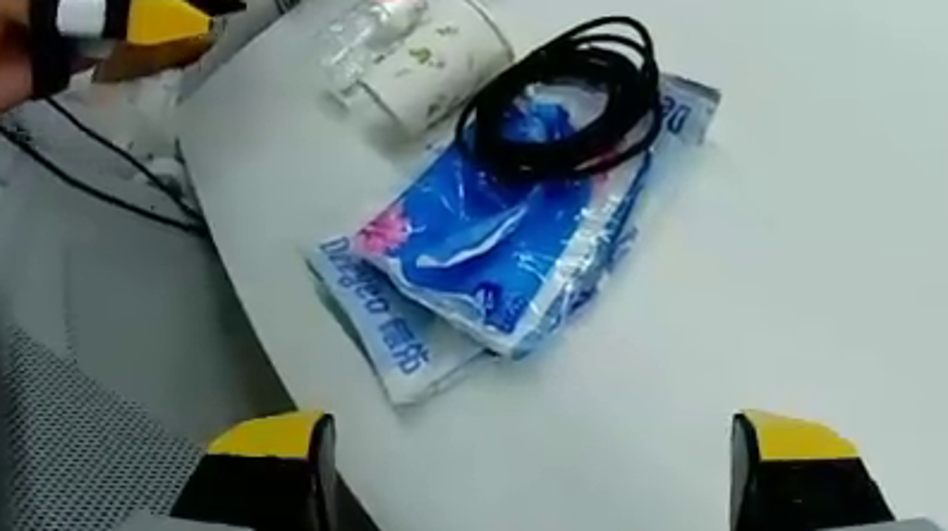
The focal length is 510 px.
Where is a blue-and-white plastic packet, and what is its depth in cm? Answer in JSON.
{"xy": [412, 350], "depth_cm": 21.3}
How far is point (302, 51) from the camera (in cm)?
45.1
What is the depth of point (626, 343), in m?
0.20
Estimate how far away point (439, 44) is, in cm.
28.6
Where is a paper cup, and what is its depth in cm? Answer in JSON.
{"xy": [456, 51], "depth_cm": 28.9}
